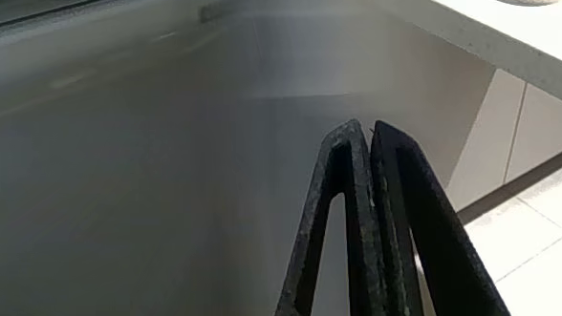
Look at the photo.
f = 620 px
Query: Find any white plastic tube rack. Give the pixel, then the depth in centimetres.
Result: I can't tell, because I don't see any white plastic tube rack.
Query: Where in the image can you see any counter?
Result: column 561, row 46
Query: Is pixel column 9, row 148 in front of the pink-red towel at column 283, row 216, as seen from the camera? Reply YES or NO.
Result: This photo doesn't show any pink-red towel.
